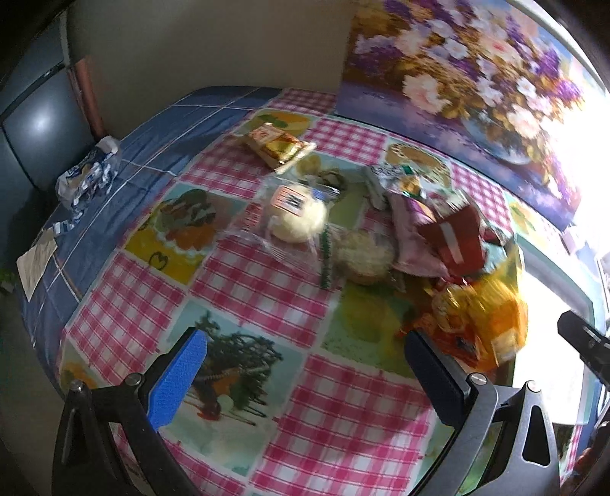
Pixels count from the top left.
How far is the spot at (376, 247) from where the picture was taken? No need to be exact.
8 in

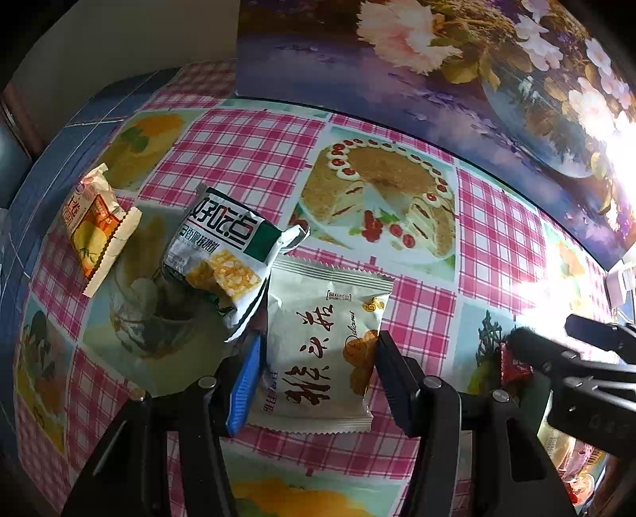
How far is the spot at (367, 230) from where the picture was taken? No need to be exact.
6 in

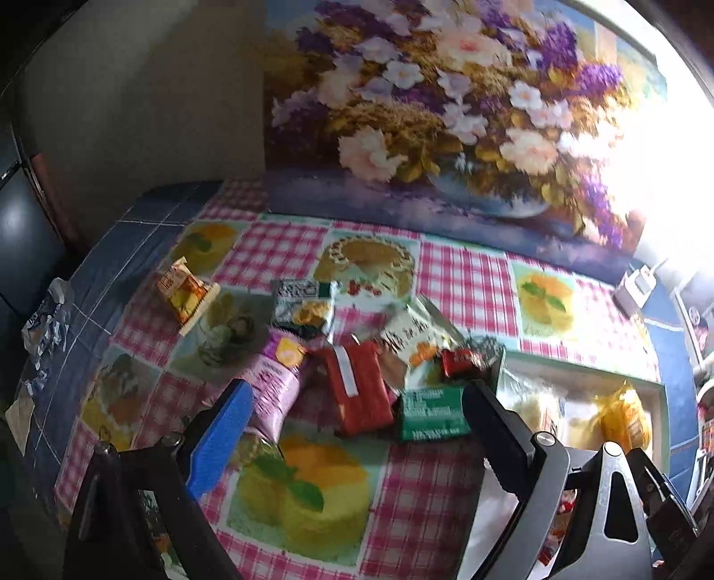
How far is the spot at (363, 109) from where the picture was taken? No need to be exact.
11 in

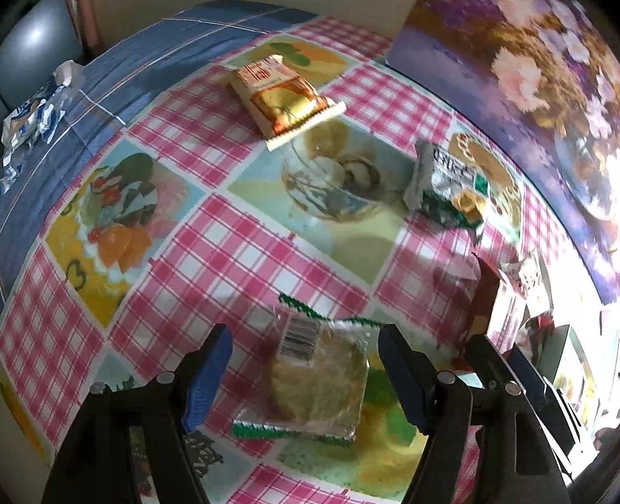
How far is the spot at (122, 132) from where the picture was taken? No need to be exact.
6 in

